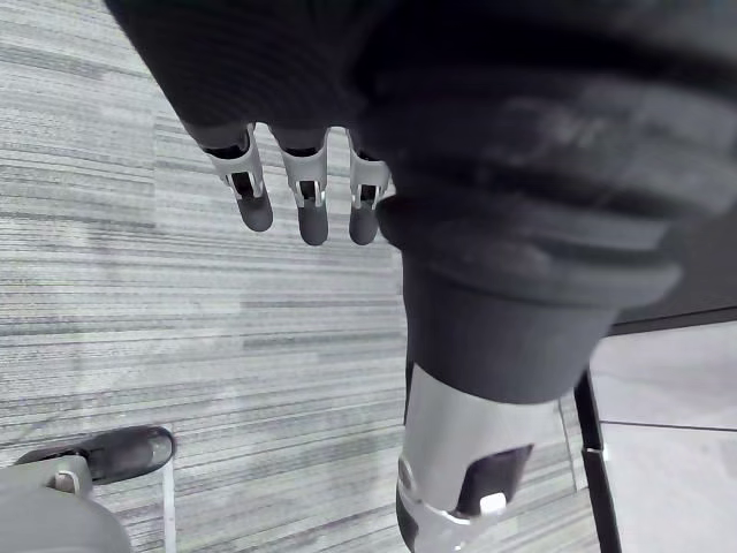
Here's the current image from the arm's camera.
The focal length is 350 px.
Quick one: depth of the point at x=580, y=421?
Answer:
38.3 inches
How far is the point at x=614, y=221 from me, looking through this camera?
Answer:
2.0 inches
What is the distance between the camera and the point at x=85, y=211?
Answer:
21.1 inches
Let me know the depth of the point at x=575, y=144.
Answer:
2.0 inches
Please compute the straight-line distance between the point at x=614, y=221 and the point at x=320, y=278.
Answer:
25.8 inches
Work out how far the point at x=583, y=335 is from the camera's viewpoint.
Answer:
2.4 inches
